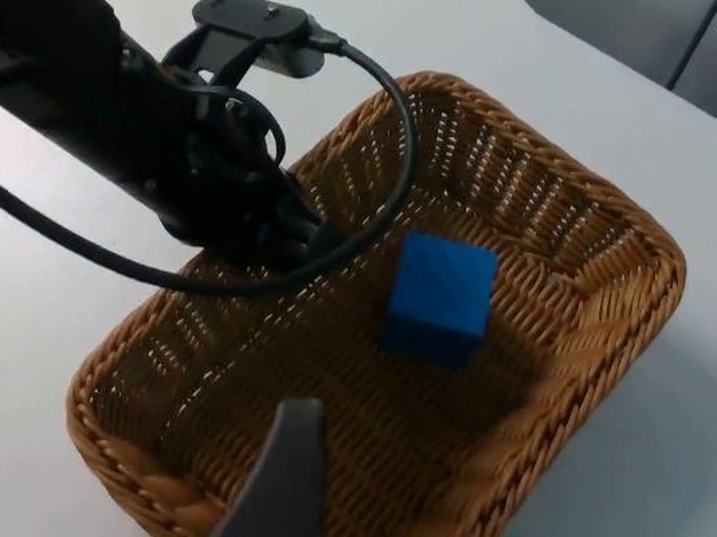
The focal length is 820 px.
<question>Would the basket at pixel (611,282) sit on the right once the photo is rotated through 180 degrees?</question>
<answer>no</answer>
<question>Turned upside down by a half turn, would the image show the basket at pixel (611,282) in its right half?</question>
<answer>no</answer>
